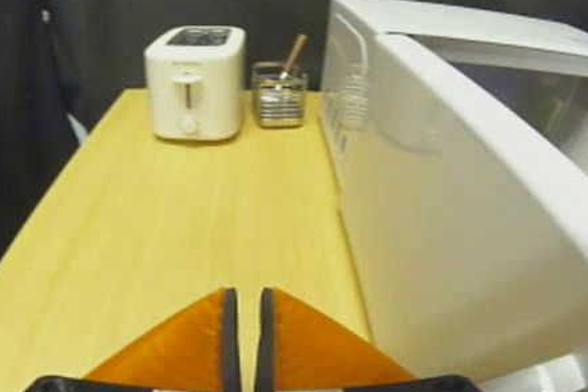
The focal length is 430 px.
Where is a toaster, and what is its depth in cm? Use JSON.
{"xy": [195, 82], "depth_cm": 53.4}
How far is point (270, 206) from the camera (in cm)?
47.8
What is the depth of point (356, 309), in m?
0.336
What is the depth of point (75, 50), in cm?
72.6
